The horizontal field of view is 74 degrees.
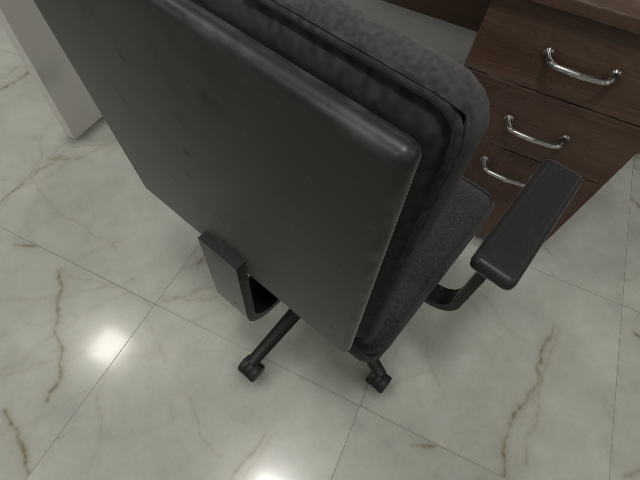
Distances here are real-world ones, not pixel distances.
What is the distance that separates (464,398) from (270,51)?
1.064 metres

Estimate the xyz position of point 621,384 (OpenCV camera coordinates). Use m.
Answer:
(0.802, 0.384, 1.128)

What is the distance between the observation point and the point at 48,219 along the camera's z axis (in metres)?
1.252

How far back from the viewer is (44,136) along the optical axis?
141.4cm

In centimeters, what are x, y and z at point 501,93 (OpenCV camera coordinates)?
(39.8, -32.1, 92.9)

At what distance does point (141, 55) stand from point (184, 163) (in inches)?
5.11

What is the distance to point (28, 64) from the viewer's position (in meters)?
1.172

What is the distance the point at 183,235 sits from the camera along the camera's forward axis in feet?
4.132

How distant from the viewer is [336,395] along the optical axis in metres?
1.056

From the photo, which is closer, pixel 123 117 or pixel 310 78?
pixel 310 78

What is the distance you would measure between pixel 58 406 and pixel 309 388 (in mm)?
591

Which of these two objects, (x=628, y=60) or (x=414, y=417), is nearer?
(x=628, y=60)

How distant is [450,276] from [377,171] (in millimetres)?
1114

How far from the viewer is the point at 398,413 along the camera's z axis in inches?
41.17

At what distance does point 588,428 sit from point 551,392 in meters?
0.111

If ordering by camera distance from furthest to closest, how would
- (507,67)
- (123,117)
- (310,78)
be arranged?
(507,67), (123,117), (310,78)

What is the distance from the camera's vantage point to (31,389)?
100.9 centimetres

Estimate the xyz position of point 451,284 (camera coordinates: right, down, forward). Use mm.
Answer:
(386, 131, 1244)

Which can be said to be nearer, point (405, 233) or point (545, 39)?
point (405, 233)

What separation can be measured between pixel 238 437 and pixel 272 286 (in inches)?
24.20

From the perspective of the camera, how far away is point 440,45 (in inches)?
63.31

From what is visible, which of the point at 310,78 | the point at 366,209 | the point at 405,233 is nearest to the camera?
the point at 310,78

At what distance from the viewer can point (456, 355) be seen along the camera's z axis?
3.720ft
